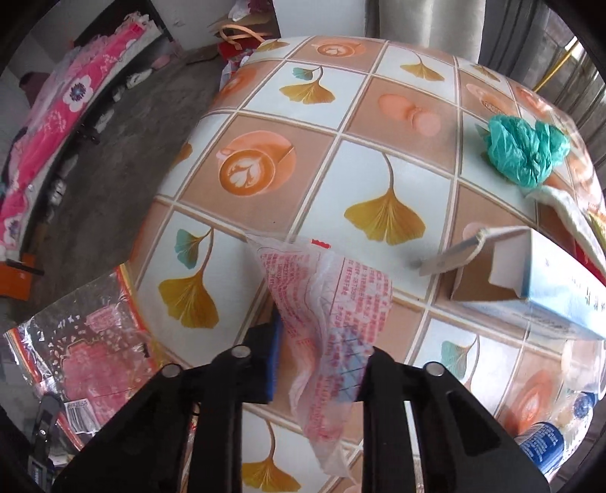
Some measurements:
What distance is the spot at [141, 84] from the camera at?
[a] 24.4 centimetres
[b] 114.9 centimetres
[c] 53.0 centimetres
b
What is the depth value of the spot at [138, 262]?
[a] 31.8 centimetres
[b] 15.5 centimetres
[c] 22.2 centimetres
b
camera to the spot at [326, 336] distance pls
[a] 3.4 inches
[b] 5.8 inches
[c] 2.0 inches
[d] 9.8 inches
a
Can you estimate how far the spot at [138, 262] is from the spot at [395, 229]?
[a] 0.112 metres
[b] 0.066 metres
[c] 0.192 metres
c
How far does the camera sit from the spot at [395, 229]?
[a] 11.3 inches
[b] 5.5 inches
b
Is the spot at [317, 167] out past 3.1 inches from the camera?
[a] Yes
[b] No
a
